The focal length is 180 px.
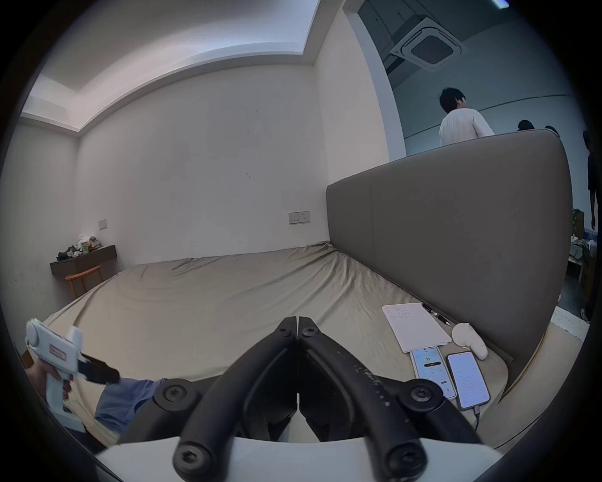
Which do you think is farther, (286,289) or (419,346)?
(286,289)

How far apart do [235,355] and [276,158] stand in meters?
1.392

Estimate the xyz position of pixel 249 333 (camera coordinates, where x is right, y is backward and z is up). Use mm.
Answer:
(-156, -473, -276)

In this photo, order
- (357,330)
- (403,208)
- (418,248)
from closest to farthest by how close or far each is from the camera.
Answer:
(357,330)
(418,248)
(403,208)

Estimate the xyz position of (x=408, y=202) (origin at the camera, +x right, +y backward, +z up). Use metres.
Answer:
(0.363, -0.526, 0.131)

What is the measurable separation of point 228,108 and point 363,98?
1175 millimetres

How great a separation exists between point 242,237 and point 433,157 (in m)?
1.382

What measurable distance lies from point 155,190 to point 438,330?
202.3 cm

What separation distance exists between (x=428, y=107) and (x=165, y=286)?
656.9cm

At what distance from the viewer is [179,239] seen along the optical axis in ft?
4.389

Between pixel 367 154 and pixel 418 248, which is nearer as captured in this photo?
pixel 418 248

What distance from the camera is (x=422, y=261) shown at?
492 mm

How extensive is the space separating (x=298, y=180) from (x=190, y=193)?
3.041 ft

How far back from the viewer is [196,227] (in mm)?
1350

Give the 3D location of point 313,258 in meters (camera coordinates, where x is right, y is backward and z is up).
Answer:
(0.080, -1.154, -0.110)

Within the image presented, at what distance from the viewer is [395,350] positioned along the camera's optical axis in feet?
1.114

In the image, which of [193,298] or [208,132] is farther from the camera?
[208,132]

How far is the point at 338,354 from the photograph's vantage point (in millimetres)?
67

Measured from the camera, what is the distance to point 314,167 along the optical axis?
143.0 centimetres

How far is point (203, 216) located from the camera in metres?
1.346

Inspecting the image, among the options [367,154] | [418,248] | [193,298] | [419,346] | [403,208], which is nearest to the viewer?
[419,346]

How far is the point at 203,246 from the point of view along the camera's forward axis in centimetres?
138.8

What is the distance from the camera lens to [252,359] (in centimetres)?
6.2
